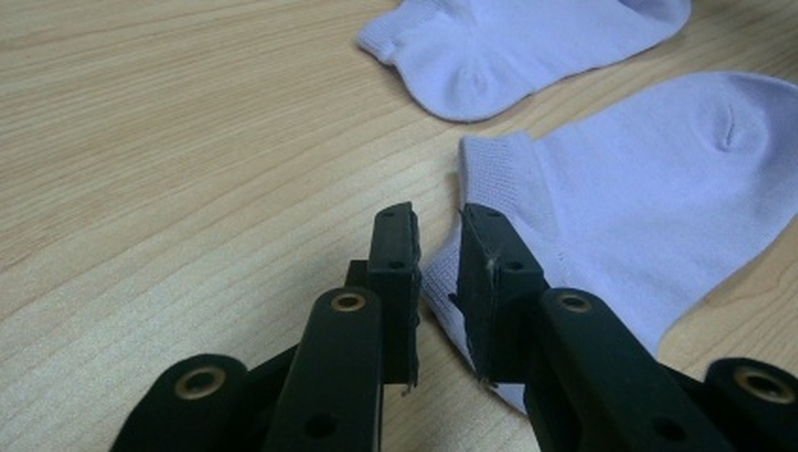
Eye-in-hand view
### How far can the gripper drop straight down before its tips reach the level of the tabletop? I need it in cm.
2.0cm.

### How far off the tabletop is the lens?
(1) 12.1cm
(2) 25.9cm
(1)

